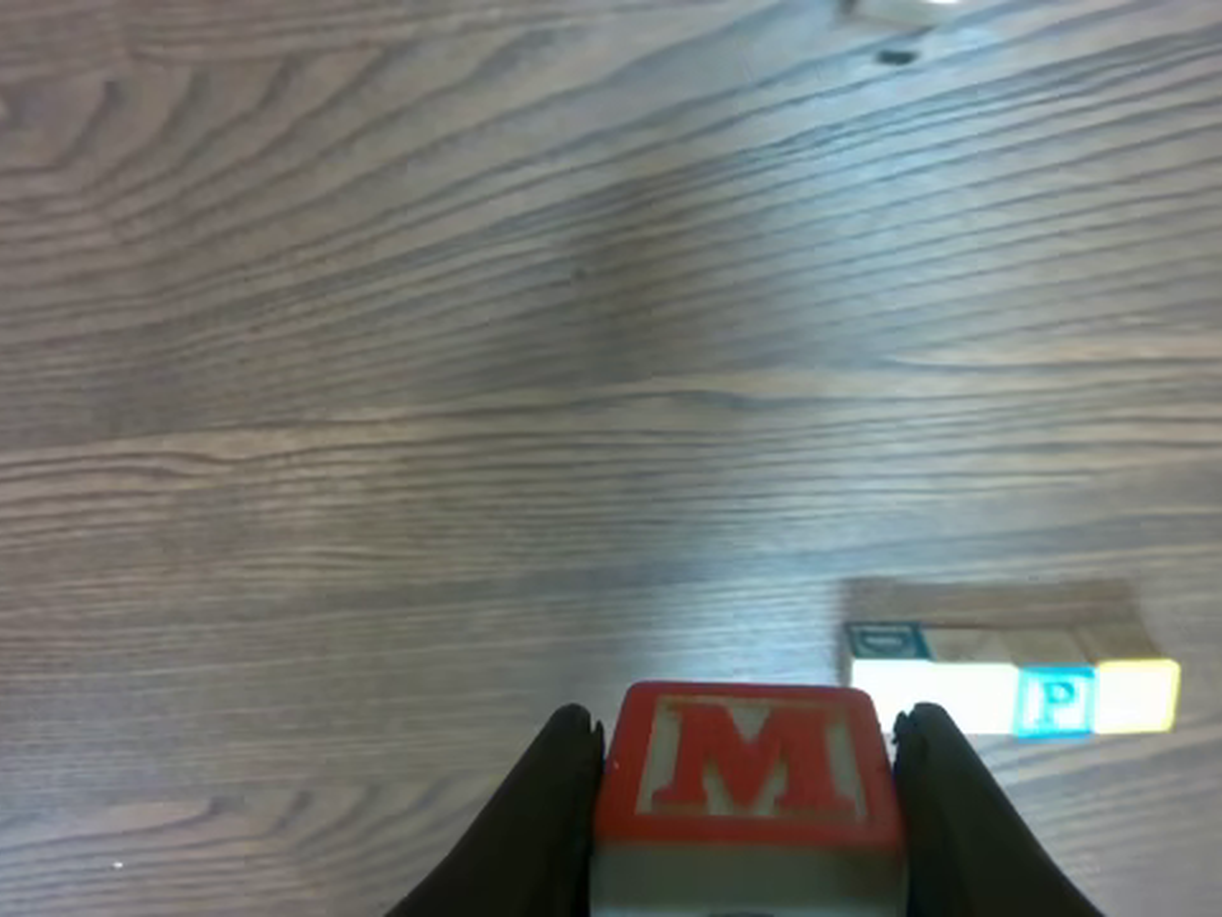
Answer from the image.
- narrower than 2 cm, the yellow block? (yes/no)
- no
